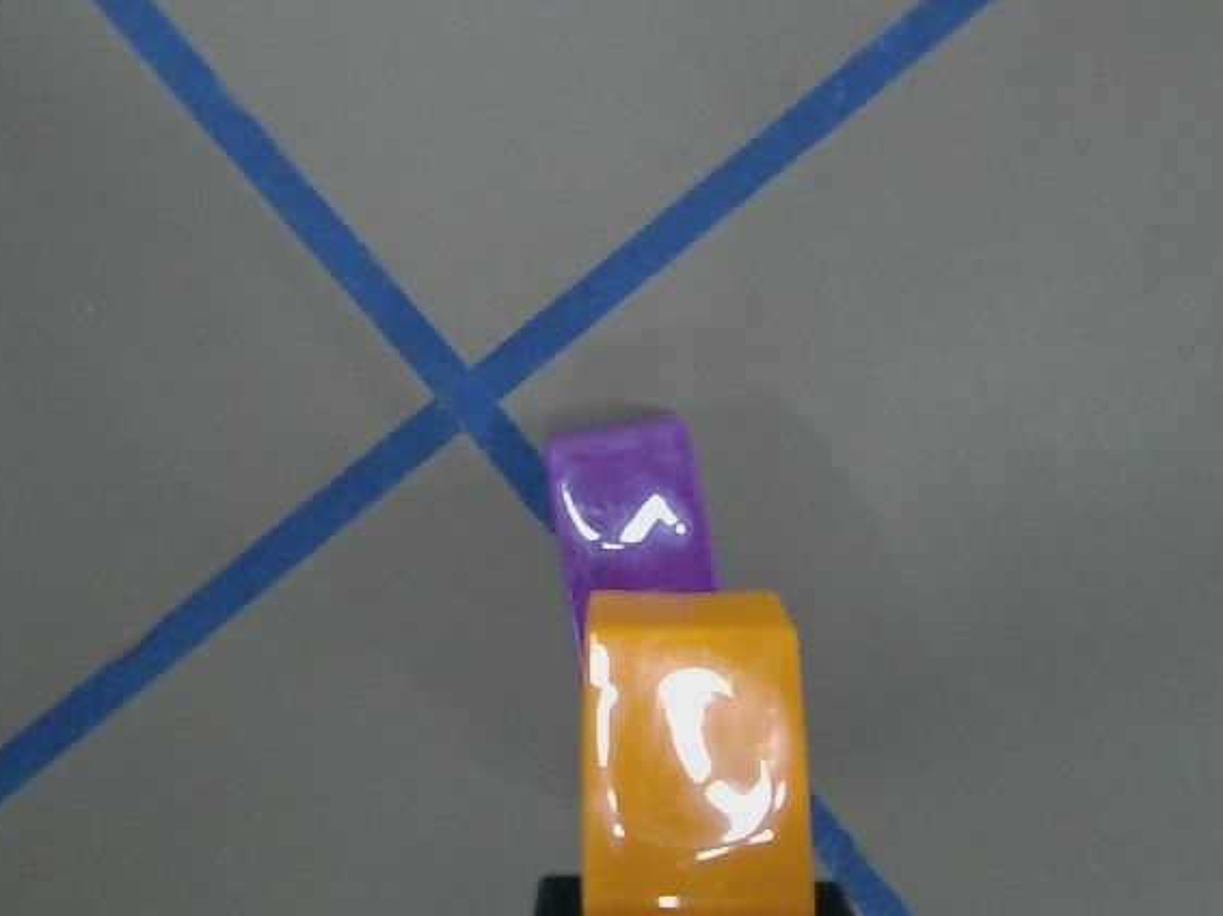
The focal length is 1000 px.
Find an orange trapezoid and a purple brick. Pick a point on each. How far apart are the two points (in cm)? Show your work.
Orange trapezoid: at (692, 750), depth: about 14.6 cm
Purple brick: at (627, 508), depth: about 20.4 cm
Difference in the image plane: about 3.0 cm
Depth difference = 20.4 - 14.6 = 5.8 cm
Total distance = sqrt(difference in the image plane^2 + depth difference^2) = sqrt(3.0^2 + 5.8^2) = 6.5 cm
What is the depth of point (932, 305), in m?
0.231
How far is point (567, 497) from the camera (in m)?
0.205
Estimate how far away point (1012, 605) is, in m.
0.237
